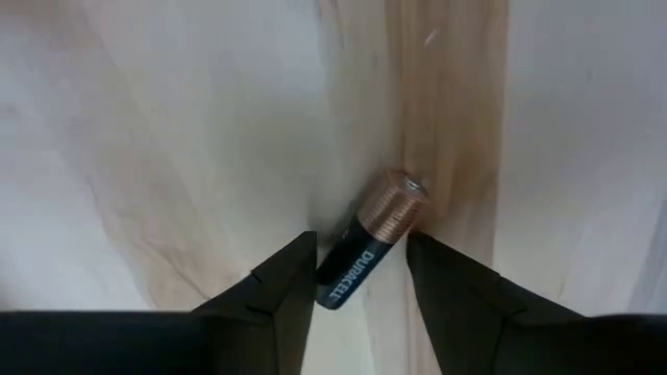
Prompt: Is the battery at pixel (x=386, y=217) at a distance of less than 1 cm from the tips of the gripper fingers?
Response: no

